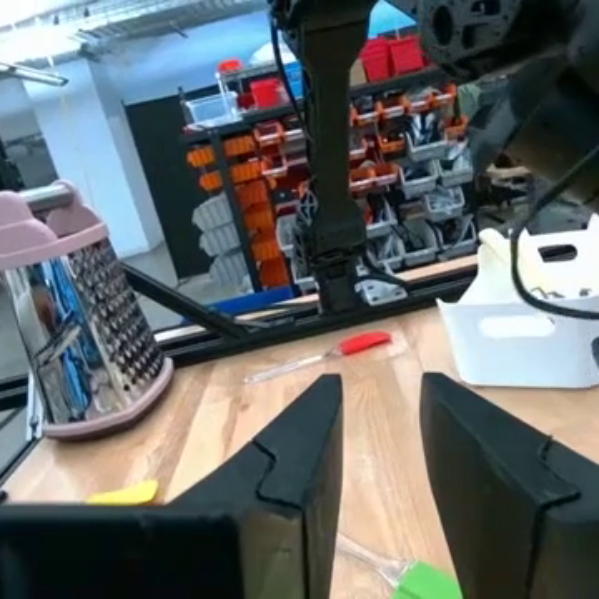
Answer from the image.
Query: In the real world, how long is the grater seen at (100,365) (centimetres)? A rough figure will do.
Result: Probably 26 centimetres.
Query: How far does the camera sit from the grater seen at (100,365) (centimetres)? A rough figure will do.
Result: Roughly 55 centimetres.
